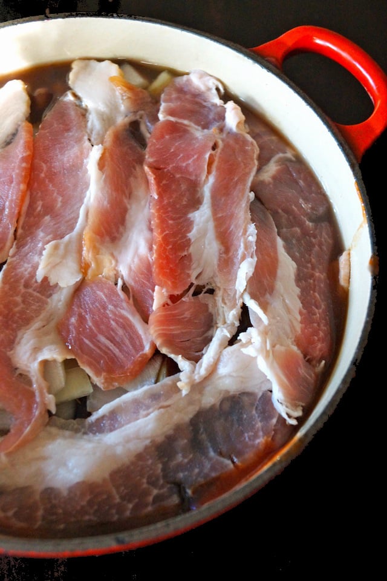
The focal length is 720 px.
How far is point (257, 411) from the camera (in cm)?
32.8
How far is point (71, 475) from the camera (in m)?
0.315
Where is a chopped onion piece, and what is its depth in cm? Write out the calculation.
Location: (74, 385)
Edges: (57, 404), (86, 373)
Size in pixels = sqrt((86 - 57)^2 + (404 - 373)^2) = 42 px
Physical size ≈ 2.0 cm
Distance = focal length * physical size / size in pixels = 720 * 2.0 / 42 = 34.3 cm
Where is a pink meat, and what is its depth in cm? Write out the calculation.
Location: (201, 207)
Edges: (198, 71), (203, 374)
Size in pixels = sqrt((203 - 198)^2 + (374 - 71)^2) = 303 px
Physical size ≈ 15.5 cm
Distance = focal length * physical size / size in pixels = 720 * 15.5 / 303 = 36.8 cm
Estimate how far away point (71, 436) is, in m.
0.325
